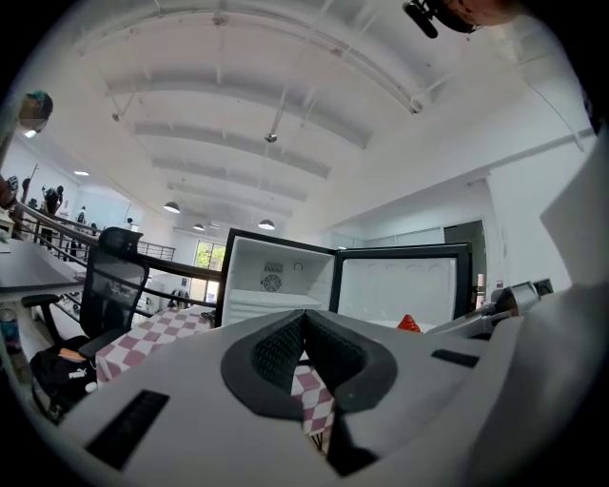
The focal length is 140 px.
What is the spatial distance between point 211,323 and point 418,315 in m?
0.905

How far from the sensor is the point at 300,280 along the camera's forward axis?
2.279 feet

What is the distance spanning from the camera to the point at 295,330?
92mm

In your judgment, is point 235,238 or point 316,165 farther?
point 316,165

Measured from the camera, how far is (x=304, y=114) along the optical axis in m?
1.968

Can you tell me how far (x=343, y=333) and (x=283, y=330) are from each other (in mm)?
36

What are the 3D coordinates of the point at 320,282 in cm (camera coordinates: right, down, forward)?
(6.7, 17.1, 59.3)

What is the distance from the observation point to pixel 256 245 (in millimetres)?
491

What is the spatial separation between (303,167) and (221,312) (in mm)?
3677

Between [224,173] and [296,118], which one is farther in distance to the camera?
[224,173]

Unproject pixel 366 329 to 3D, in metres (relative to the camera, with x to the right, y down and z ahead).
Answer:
(0.036, 0.051, 0.072)

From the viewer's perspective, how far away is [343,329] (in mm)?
75

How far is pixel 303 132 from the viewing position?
2445 millimetres

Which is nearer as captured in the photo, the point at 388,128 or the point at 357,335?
the point at 357,335

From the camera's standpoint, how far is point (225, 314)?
380mm

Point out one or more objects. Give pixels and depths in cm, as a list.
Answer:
- strawberry [408,323]: 13.5 cm
- fridge [277,281]: 64.2 cm

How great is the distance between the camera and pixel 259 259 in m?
0.628

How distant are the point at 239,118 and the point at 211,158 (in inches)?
63.36
